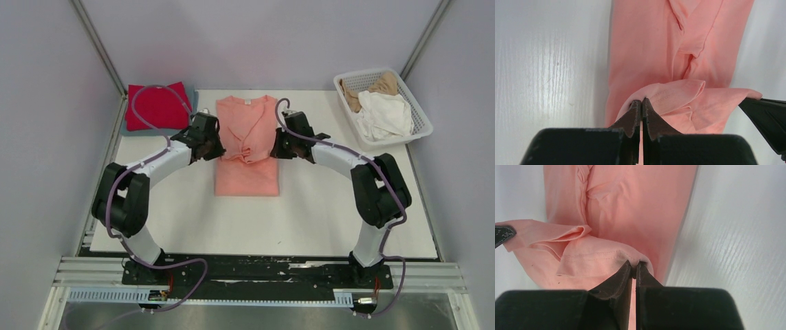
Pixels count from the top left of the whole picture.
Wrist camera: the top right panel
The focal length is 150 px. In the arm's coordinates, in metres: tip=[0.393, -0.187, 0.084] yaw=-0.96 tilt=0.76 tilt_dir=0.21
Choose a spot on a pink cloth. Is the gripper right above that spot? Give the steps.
Pink cloth: pixel (673, 96)
Spot straight below the gripper: (625, 87)
Gap right in the picture ≈ 0.040 m
Gap up in the picture ≈ 0.000 m
Picture right, in the arm's axes = (cos(yaw), sin(yaw)) = (cos(-0.96), sin(-0.96)) = (0.574, -0.819)
Picture up, in the arm's axes = (-sin(yaw), cos(yaw)) = (0.819, 0.574)
Move = gap right × picture right + gap up × picture up = 0.040 × (0.574, -0.819) + 0.000 × (0.819, 0.574) = (0.023, -0.033) m
Goal = tip + move = (0.393, -0.187) + (0.023, -0.033) = (0.416, -0.220) m
Distance to move = √(0.023² + (-0.033)²) = 0.040 m
Lined up (within 0.02 m)? 0.040 ≥ 0.02, so no
